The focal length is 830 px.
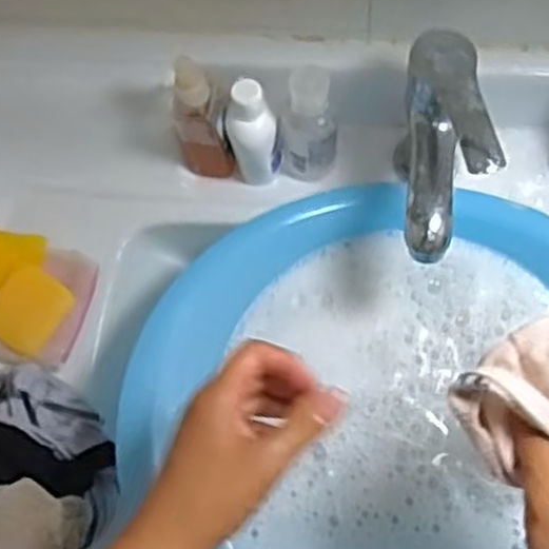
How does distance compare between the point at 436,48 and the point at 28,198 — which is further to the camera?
the point at 28,198

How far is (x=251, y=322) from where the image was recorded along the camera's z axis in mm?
644

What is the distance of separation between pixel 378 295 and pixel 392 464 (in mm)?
122

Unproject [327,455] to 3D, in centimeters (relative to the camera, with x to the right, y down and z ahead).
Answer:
(3.8, 12.6, 61.0)

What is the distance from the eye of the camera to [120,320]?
0.670 metres

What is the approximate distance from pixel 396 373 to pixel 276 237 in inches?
5.25

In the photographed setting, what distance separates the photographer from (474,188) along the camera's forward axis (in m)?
0.649

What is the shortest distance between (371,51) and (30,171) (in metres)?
0.291

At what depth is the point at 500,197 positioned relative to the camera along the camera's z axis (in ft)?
2.076

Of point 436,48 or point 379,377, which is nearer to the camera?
point 436,48

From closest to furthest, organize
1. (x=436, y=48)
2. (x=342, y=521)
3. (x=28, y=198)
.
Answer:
(x=436, y=48) → (x=342, y=521) → (x=28, y=198)

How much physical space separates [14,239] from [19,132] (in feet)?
0.289

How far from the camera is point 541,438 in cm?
41.1

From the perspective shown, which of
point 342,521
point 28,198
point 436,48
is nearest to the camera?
point 436,48

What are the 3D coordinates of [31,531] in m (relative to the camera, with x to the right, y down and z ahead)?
(-0.137, 0.143, 0.499)

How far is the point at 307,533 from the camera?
59.7 cm

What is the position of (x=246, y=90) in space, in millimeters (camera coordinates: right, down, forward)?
(-20, -132, 579)

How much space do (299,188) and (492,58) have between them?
0.602ft

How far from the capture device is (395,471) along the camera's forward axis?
0.605m

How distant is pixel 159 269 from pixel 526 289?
29.3 cm

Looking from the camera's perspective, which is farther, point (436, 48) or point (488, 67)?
point (488, 67)

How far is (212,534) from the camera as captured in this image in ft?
1.348

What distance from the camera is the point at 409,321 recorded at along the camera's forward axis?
63.2cm
